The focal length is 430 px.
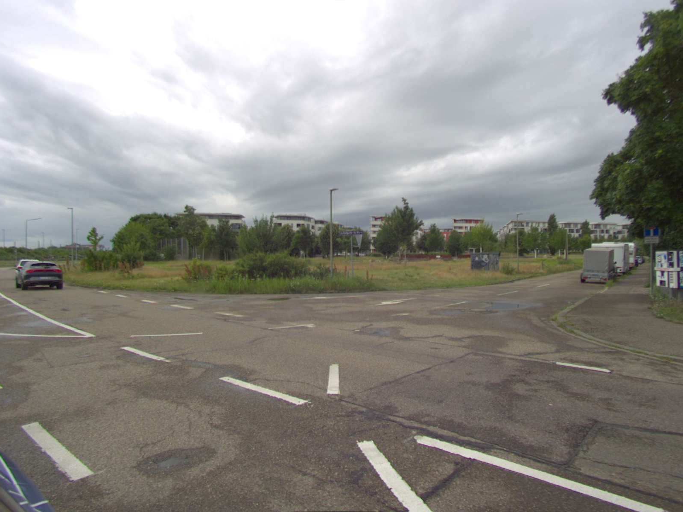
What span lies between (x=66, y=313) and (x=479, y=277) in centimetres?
2428

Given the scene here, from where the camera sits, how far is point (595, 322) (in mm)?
9469

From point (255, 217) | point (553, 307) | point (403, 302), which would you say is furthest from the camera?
point (255, 217)

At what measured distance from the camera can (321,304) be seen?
14.7 metres

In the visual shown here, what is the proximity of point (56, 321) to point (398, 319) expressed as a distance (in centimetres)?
880

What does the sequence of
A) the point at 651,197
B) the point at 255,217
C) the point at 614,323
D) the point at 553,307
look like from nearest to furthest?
the point at 614,323, the point at 651,197, the point at 553,307, the point at 255,217

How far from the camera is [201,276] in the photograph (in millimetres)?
23245

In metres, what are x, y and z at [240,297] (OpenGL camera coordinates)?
(-4.41, -1.74, -18.59)

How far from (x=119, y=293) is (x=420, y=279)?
1787 centimetres

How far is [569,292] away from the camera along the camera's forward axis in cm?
1898

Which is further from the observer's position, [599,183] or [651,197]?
[599,183]

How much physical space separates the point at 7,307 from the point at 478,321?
595 inches

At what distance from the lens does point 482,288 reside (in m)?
22.2

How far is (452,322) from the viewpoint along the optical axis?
33.8 feet

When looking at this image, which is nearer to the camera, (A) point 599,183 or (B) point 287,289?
(A) point 599,183

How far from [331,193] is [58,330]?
50.2 ft

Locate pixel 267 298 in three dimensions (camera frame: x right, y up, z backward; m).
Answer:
(-3.16, -1.75, -18.34)

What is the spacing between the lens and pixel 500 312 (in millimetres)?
12298

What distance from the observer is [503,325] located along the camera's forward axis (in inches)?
377

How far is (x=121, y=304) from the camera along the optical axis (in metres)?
15.9

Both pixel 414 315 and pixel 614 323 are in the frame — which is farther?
pixel 414 315

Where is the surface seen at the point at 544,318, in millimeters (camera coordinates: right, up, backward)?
(5167, -1539, -10832)

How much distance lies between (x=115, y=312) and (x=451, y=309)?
10317mm
